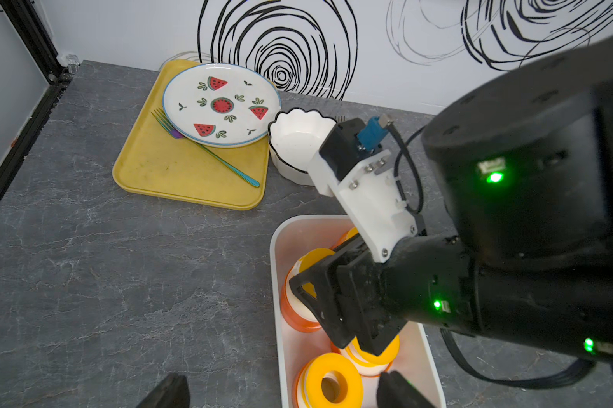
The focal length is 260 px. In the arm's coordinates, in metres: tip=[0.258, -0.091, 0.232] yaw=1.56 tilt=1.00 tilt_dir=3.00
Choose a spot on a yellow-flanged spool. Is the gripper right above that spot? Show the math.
Yellow-flanged spool: at (327, 387)
Going straight down, the gripper lands at: (243, 390)
Error right in the picture ≈ 0.086 m
Error up in the picture ≈ 0.002 m
Picture right, in the arm's axes = (cos(yaw), sin(yaw)) = (cos(1.56), sin(1.56)) = (0.011, 1.000)
Picture up, in the arm's axes = (-sin(yaw), cos(yaw)) = (-1.000, 0.011)
Move = error right × picture right + error up × picture up = 0.086 × (0.011, 1.000) + 0.002 × (-1.000, 0.011) = (-0.001, 0.086) m
Goal = tip + move = (0.258, -0.091) + (-0.001, 0.086) = (0.257, -0.005) m
Distance to move = √((-0.001)² + 0.086²) = 0.086 m
Lined up (within 0.02 m)? 0.086 ≥ 0.02, so no
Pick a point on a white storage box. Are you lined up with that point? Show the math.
White storage box: at (303, 233)
Going straight down, the gripper lands at: (243, 390)
Error right in the picture ≈ 0.067 m
Error up in the picture ≈ 0.172 m
Picture right, in the arm's axes = (cos(yaw), sin(yaw)) = (cos(1.56), sin(1.56)) = (0.011, 1.000)
Picture up, in the arm's axes = (-sin(yaw), cos(yaw)) = (-1.000, 0.011)
Move = error right × picture right + error up × picture up = 0.067 × (0.011, 1.000) + 0.172 × (-1.000, 0.011) = (-0.171, 0.069) m
Goal = tip + move = (0.258, -0.091) + (-0.171, 0.069) = (0.087, -0.022) m
Distance to move = √((-0.171)² + 0.069²) = 0.184 m
Lined up (within 0.02 m)? 0.184 ≥ 0.02, so no
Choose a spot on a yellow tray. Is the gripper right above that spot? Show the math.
Yellow tray: at (164, 167)
Going straight down, the gripper lands at: (243, 390)
Error right in the picture ≈ -0.142 m
Error up in the picture ≈ 0.286 m
Picture right, in the arm's axes = (cos(yaw), sin(yaw)) = (cos(1.56), sin(1.56)) = (0.011, 1.000)
Picture up, in the arm's axes = (-sin(yaw), cos(yaw)) = (-1.000, 0.011)
Move = error right × picture right + error up × picture up = -0.142 × (0.011, 1.000) + 0.286 × (-1.000, 0.011) = (-0.288, -0.139) m
Goal = tip + move = (0.258, -0.091) + (-0.288, -0.139) = (-0.030, -0.230) m
Distance to move = √((-0.288)² + (-0.139)²) = 0.320 m
Lined up (within 0.02 m)? 0.320 ≥ 0.02, so no
